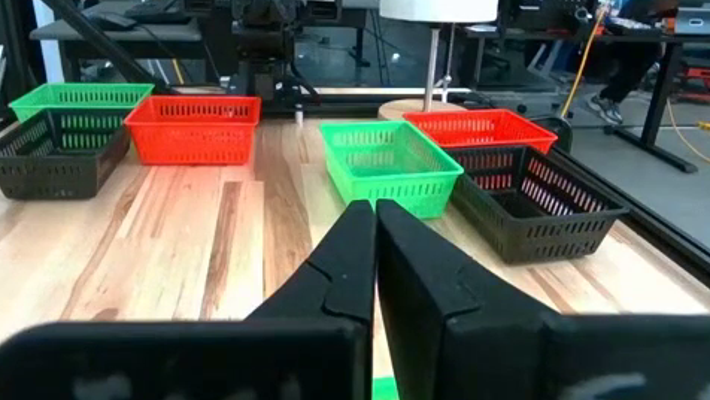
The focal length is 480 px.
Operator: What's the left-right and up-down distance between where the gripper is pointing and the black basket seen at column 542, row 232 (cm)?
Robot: 16.5 to the right, 15.8 down
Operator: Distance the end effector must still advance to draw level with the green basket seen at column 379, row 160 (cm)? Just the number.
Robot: 41.4
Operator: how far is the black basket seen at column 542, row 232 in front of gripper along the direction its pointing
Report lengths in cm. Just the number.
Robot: 24.8
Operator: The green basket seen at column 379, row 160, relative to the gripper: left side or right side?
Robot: right
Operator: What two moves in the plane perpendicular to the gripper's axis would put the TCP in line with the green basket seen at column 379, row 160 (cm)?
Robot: 4.6 to the right, 16.5 down
